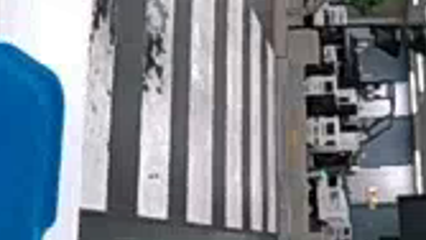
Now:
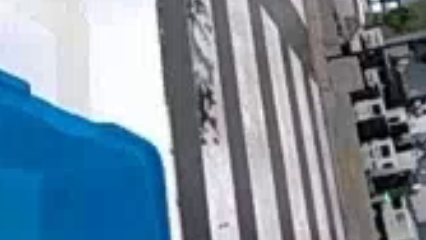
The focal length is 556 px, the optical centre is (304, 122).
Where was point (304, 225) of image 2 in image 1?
[237, 188]
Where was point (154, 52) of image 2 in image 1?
out of view
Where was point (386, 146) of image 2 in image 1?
[332, 124]
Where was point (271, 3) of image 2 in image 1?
out of view
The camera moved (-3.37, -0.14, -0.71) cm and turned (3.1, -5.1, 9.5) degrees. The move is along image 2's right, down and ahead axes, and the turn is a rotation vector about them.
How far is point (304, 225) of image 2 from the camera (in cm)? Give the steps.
Same point in image 1: (237, 188)
Lens distortion: small
Without the rotation = (237, 188) rotated by (-3.1, 5.1, -9.5) degrees = (301, 224)
Disparity in x = 301 - 304 = -3 px, too small to triangulate
Estimated depth ≈ 454.7 cm
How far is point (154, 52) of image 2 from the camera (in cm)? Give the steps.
Same point in image 1: out of view, so can't triangulate
Estimated depth ≈ 67.9 cm
